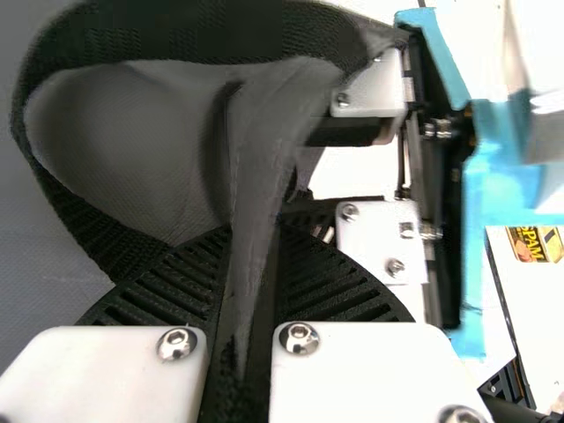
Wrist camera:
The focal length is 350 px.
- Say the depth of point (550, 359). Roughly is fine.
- 23 inches
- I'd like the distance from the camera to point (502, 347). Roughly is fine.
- 20 inches
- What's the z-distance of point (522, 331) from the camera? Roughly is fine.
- 22 inches
